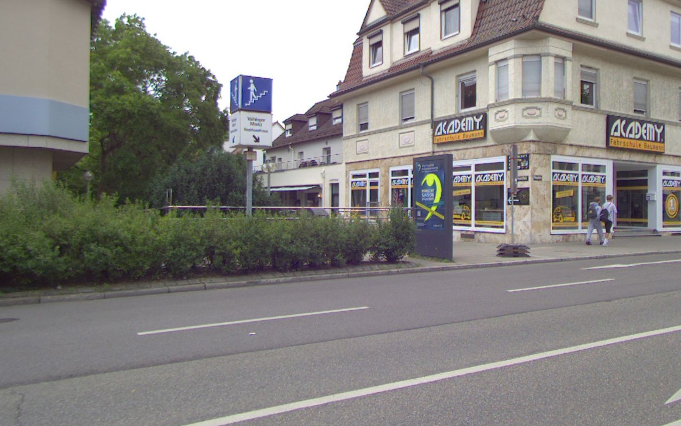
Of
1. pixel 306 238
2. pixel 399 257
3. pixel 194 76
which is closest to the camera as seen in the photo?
pixel 306 238

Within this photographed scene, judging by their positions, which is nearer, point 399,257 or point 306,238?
point 306,238

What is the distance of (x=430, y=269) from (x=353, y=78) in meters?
18.2

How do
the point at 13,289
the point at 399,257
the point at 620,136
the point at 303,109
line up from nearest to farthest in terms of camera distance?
the point at 13,289
the point at 399,257
the point at 620,136
the point at 303,109

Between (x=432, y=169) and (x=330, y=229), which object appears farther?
(x=432, y=169)

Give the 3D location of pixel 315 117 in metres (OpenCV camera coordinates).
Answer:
(-1.84, -6.96, 40.41)

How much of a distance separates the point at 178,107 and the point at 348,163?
39.7 feet

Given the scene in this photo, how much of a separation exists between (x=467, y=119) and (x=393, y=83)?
18.6ft

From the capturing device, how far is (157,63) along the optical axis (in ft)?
117

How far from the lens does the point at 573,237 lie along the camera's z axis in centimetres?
1940

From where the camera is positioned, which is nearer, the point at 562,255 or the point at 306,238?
the point at 306,238

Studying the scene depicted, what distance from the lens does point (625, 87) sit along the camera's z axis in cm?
2134

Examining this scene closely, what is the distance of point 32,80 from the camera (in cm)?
1365

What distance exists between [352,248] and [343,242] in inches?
13.1

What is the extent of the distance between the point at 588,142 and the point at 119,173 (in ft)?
83.0

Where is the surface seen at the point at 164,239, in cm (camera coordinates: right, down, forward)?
(-312, 45, 960)

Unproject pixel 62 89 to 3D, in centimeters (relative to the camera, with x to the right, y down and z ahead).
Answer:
(-747, -320, 1443)

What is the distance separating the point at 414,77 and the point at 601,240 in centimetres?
1060

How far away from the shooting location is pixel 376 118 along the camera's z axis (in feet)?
87.2

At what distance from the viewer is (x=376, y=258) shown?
12.5 metres

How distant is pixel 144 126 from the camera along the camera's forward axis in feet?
106

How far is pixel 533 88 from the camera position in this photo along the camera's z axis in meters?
18.5

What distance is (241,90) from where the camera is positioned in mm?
11404
